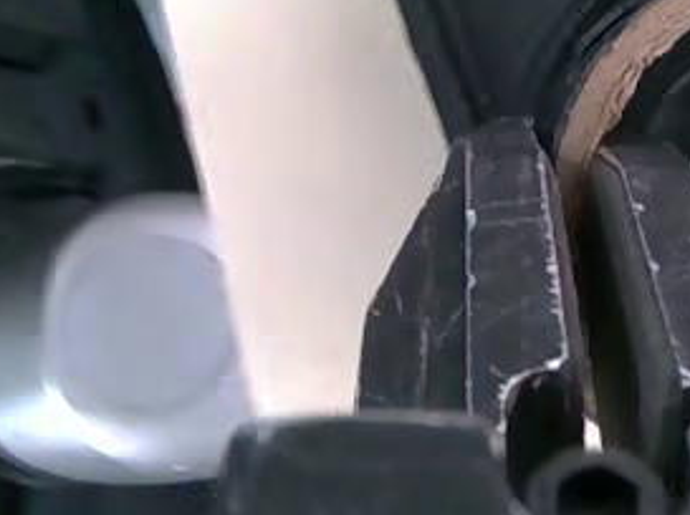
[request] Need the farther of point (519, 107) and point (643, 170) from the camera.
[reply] point (519, 107)
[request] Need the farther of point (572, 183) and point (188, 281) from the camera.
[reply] point (188, 281)
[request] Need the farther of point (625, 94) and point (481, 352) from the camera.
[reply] point (625, 94)
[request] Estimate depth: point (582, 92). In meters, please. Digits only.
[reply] 0.099
